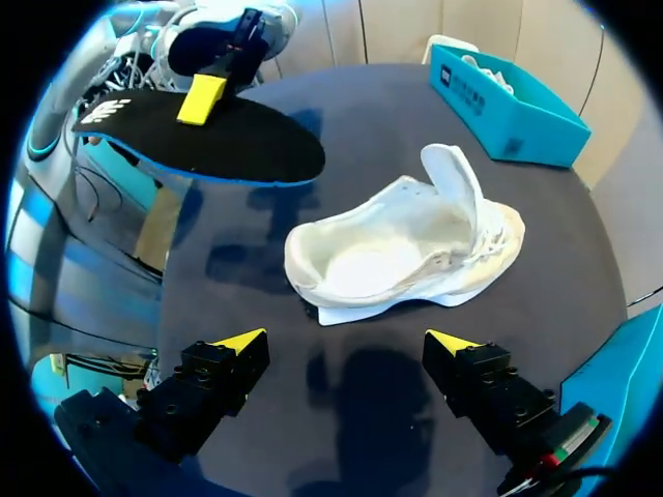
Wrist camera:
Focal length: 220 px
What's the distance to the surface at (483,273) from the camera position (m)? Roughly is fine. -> 0.20 m
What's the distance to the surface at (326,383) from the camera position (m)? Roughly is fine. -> 0.22 m
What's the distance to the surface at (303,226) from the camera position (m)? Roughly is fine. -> 0.17 m
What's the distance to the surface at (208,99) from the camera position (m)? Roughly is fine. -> 0.10 m
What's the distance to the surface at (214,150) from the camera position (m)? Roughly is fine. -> 0.11 m
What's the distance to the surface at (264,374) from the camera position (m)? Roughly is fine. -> 0.23 m
